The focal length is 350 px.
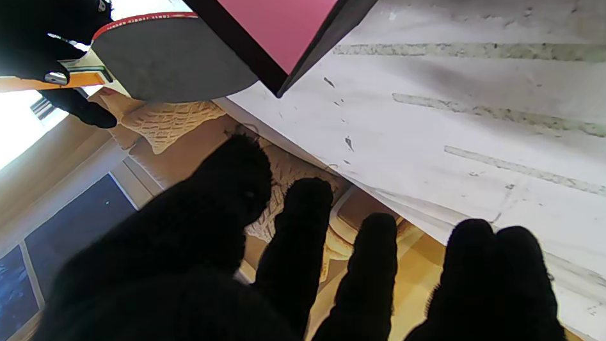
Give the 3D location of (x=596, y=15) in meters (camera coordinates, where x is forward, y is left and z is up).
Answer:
(0.127, -0.111, 0.059)

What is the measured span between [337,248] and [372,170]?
0.18 m

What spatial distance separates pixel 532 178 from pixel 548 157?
28mm

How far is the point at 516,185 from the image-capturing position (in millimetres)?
237

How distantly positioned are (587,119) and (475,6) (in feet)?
0.25

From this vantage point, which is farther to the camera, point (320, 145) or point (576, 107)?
point (320, 145)

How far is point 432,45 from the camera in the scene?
19.6cm

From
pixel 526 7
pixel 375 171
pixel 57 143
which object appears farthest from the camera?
pixel 57 143

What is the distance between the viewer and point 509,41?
0.529 feet

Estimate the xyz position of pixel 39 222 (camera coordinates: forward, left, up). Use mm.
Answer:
(762, 560, -111)

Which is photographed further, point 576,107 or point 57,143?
point 57,143

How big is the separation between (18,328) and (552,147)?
800 mm

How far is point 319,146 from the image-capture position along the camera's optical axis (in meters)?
0.47

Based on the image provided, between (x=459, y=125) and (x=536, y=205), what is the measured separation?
0.262 ft

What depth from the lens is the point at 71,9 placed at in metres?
0.32

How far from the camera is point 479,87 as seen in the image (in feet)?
0.64

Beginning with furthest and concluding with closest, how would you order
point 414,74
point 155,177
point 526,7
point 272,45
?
1. point 155,177
2. point 414,74
3. point 272,45
4. point 526,7

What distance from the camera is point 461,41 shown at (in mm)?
181

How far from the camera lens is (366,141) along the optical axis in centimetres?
35.4

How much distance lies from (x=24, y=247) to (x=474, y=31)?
2.890 ft

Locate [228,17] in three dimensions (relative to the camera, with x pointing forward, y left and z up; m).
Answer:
(0.202, 0.042, 0.086)

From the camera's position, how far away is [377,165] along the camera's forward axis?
381 mm

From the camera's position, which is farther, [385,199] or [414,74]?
[385,199]
